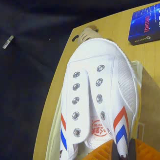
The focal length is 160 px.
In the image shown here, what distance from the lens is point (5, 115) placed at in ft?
3.15

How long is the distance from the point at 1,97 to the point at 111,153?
1.02 m

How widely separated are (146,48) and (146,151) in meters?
0.47

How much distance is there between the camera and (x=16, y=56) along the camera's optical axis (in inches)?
42.41

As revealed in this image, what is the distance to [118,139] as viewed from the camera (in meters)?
0.12

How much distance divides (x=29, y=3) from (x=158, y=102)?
3.043 feet

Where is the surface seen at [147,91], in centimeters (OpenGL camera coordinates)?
(12.4, -2.5, -27.5)

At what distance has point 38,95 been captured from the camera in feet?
3.75

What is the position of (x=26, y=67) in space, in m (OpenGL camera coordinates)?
(-0.392, 0.101, -1.116)

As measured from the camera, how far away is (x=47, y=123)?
2.180ft

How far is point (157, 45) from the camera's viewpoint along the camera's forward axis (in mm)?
470

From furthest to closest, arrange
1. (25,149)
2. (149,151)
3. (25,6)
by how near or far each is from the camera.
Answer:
1. (25,149)
2. (25,6)
3. (149,151)

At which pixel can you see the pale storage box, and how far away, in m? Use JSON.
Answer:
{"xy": [150, 99], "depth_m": 0.282}

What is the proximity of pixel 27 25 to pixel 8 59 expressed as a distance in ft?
0.94

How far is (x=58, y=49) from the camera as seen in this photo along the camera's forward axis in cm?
114.4

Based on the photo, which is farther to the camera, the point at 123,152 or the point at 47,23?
the point at 47,23

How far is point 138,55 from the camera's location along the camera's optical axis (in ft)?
1.66

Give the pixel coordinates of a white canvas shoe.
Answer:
[97, 95]

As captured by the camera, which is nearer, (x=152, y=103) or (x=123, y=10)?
(x=152, y=103)
